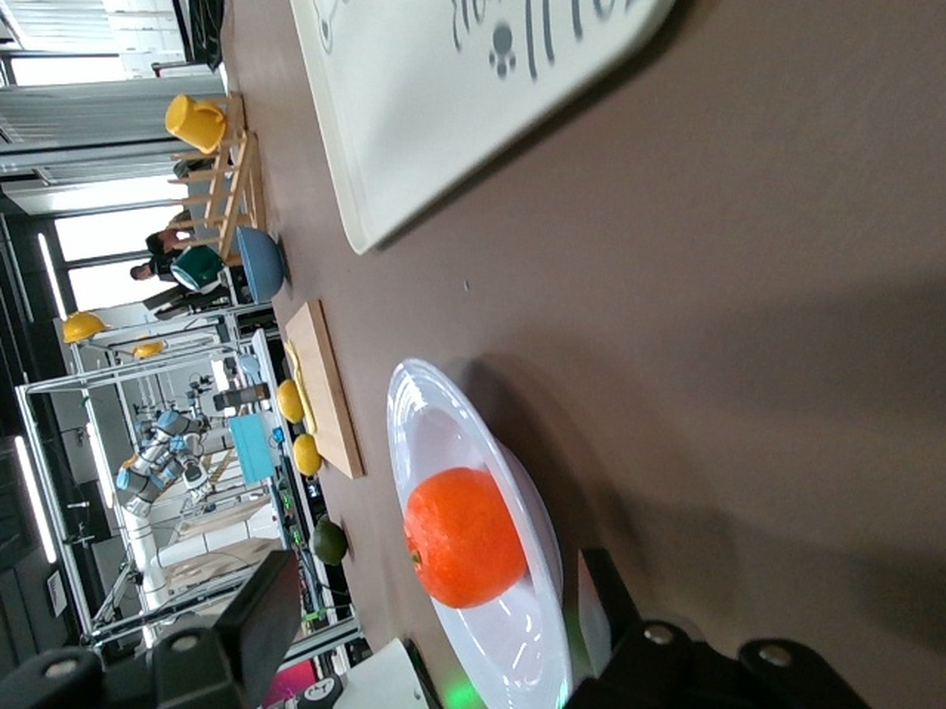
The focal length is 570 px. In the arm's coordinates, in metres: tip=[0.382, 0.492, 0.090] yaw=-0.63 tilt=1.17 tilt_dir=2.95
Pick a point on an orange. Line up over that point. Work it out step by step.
Orange: at (464, 545)
Spot straight below the gripper: (672, 473)
Offset right in the image ≈ -0.076 m
Offset up in the image ≈ -0.089 m
Image right, in the arm's axes = (cos(yaw), sin(yaw)) = (cos(-0.63), sin(-0.63)) = (0.808, -0.589)
Image up, in the arm's axes = (-sin(yaw), cos(yaw)) = (0.589, 0.808)
Move = offset right × image right + offset up × image up = -0.076 × (0.808, -0.589) + (-0.089) × (0.589, 0.808) = (-0.114, -0.027) m
Goal = tip + move = (0.382, 0.492) + (-0.114, -0.027) = (0.268, 0.465) m
Length of the move = √((-0.114)² + (-0.027)²) = 0.117 m
Lined up to begin with (within 0.02 m)? 0.117 ≥ 0.02, so no
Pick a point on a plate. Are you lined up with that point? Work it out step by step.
Plate: at (510, 641)
Spot straight below the gripper: (672, 473)
Offset right in the image ≈ -0.071 m
Offset up in the image ≈ -0.177 m
Image right, in the arm's axes = (cos(yaw), sin(yaw)) = (cos(-0.63), sin(-0.63)) = (0.808, -0.589)
Image up, in the arm's axes = (-sin(yaw), cos(yaw)) = (0.589, 0.808)
Move = offset right × image right + offset up × image up = -0.071 × (0.808, -0.589) + (-0.177) × (0.589, 0.808) = (-0.162, -0.101) m
Goal = tip + move = (0.382, 0.492) + (-0.162, -0.101) = (0.220, 0.391) m
Length of the move = √((-0.162)² + (-0.101)²) = 0.191 m
Lined up (within 0.02 m)? 0.191 ≥ 0.02, so no
